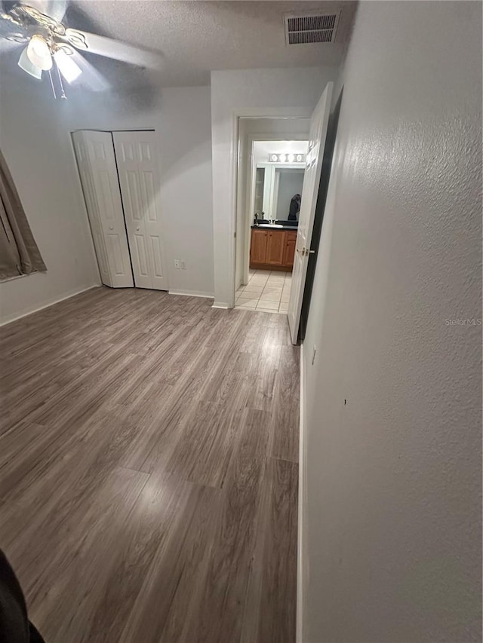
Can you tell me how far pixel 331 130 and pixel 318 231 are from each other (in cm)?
78

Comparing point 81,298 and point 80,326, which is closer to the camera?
point 80,326

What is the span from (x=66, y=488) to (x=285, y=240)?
14.8ft

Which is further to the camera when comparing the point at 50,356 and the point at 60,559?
the point at 50,356

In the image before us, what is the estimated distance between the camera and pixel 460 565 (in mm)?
226

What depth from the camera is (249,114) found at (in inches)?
94.3

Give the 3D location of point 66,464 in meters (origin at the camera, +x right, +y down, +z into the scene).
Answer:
(-0.94, 0.77, 1.35)

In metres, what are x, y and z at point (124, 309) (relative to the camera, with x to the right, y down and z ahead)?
(-1.48, -0.15, 3.20)

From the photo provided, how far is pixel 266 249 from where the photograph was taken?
191 inches

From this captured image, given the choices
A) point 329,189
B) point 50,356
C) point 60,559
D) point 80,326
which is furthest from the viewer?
point 80,326

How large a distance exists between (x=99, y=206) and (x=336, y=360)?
385 centimetres

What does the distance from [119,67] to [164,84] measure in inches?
21.5

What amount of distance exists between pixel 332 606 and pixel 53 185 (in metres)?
4.28

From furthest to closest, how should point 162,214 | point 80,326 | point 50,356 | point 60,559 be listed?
point 162,214 > point 80,326 > point 50,356 > point 60,559

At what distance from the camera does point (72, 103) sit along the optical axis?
10.0 ft

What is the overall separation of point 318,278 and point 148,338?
1.76 m

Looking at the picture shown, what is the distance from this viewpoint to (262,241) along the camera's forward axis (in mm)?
4840

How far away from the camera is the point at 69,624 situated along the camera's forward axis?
0.85m

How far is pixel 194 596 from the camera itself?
3.02ft

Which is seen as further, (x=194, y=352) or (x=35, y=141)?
(x=35, y=141)

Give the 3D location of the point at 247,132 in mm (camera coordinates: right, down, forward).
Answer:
(80, -2350, 3117)

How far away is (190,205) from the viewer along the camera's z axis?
318 cm

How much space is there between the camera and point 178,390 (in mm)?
1896
